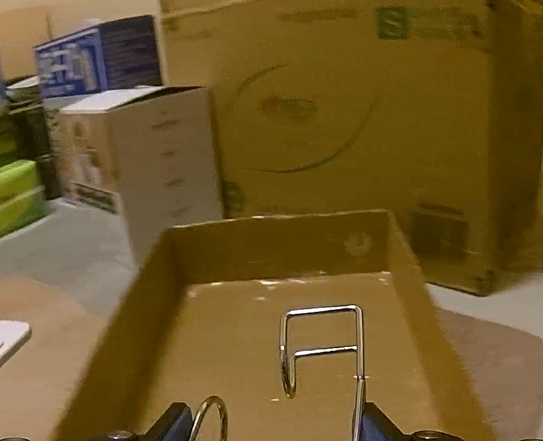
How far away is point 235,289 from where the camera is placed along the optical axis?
45.5 cm

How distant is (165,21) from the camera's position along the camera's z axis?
21.77 inches

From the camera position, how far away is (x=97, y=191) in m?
0.51

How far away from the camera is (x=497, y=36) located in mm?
328

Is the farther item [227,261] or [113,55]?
[113,55]

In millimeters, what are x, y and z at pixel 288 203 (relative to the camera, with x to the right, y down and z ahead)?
(18, -18, 521)

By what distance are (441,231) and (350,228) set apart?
0.09 metres

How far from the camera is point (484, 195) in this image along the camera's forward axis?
1.234 ft

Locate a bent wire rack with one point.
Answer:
(360, 378)

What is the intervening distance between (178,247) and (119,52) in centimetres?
29.5

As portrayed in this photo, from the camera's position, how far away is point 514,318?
370mm

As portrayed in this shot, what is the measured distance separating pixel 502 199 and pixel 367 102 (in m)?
0.14

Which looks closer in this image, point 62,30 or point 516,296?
point 516,296

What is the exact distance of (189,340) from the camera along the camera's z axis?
38.5cm

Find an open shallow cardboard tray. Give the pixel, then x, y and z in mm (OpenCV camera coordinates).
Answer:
(145, 302), at (-99, 63, 367)

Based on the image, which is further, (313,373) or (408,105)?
(408,105)

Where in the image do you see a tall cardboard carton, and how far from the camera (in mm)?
(340, 108), 435 mm

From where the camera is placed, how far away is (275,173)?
519mm

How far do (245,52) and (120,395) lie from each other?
13.92 inches

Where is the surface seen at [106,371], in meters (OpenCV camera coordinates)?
(-0.103, 0.091, 0.279)
